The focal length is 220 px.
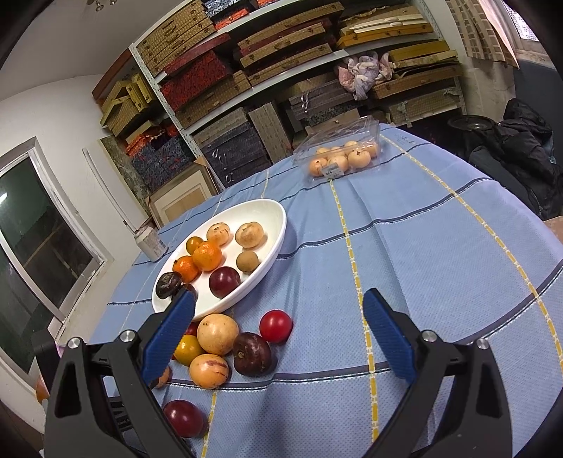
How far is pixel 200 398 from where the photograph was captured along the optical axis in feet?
0.539

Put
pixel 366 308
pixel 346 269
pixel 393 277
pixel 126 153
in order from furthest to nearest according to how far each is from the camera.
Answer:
pixel 126 153, pixel 346 269, pixel 393 277, pixel 366 308

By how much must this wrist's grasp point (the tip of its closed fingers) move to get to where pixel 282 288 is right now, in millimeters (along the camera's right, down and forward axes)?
(4, 29, 114)

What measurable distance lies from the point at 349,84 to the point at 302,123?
1.263 ft

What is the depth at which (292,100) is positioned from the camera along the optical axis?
3.679 ft

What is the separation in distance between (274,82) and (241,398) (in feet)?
4.468

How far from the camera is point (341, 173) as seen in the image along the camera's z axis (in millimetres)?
378

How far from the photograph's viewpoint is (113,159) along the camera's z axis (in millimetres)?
1291

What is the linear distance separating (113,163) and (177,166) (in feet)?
1.904

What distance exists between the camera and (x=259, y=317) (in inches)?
8.81

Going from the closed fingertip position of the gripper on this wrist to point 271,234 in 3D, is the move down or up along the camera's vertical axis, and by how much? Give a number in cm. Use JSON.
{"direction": "up", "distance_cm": 3.3}

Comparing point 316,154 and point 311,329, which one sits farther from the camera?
point 316,154

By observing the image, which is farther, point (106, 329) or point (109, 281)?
point (109, 281)

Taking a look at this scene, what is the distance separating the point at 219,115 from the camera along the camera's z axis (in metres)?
1.226

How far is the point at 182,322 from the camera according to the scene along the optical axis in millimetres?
93

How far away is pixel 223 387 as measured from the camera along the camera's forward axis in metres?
0.168

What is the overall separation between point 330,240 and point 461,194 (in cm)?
18.6

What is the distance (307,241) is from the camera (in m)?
0.286

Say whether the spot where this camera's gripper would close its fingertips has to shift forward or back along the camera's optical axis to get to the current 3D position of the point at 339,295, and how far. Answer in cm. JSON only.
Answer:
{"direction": "forward", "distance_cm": 6.9}

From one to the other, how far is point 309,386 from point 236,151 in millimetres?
1404

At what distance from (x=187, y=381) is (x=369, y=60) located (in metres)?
1.493

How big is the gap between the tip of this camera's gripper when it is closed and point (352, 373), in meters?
0.091

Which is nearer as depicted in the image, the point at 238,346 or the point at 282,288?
the point at 238,346

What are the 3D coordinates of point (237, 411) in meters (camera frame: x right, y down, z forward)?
(-0.037, 0.161, 0.142)

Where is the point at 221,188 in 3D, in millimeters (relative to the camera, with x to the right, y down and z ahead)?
(-396, -305, 1471)

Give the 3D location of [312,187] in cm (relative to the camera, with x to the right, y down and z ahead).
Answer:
(6.6, -8.4, 40.6)

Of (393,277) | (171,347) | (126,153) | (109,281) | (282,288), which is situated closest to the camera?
(171,347)
